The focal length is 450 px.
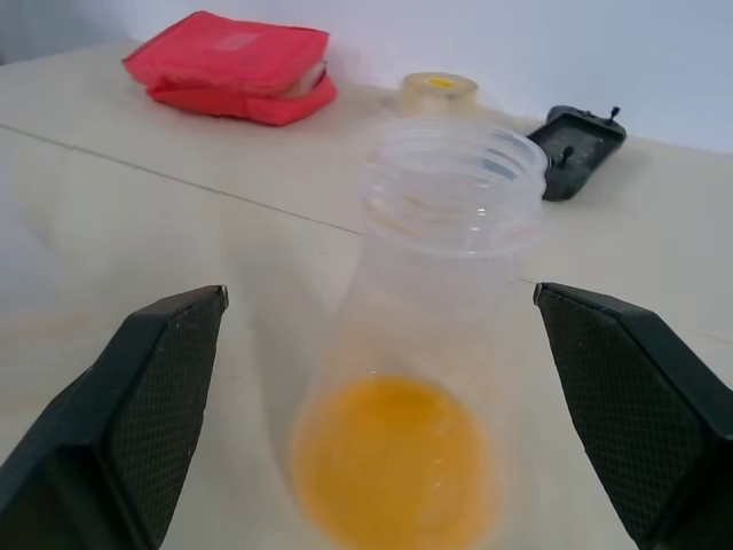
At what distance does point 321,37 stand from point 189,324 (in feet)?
2.078

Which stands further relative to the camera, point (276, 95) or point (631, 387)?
point (276, 95)

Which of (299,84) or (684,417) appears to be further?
(299,84)

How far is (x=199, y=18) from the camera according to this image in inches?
26.11

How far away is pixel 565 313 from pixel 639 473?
0.107ft

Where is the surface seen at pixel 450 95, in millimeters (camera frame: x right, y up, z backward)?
(116, 228, -569)

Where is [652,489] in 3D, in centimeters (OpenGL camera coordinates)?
(4.2, -3.1, -6.4)

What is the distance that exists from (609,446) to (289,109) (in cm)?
54.8

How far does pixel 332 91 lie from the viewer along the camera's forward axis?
64.9cm

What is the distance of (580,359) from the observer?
0.274 ft

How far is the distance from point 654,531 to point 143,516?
0.073 meters

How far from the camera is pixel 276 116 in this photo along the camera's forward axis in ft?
1.803

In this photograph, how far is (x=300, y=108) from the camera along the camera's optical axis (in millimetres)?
565

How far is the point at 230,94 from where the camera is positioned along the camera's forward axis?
0.540m

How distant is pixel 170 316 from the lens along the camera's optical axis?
2.86 inches

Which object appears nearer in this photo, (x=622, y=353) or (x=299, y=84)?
(x=622, y=353)

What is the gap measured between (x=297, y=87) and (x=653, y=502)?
0.576m

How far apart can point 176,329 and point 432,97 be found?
0.568 metres

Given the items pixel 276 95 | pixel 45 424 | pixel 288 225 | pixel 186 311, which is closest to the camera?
pixel 45 424

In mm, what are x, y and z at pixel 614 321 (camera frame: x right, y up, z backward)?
(42, -8, -74)

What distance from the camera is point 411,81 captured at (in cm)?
60.7

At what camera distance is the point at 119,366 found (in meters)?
0.063

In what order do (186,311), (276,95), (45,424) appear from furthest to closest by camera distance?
(276,95) → (186,311) → (45,424)
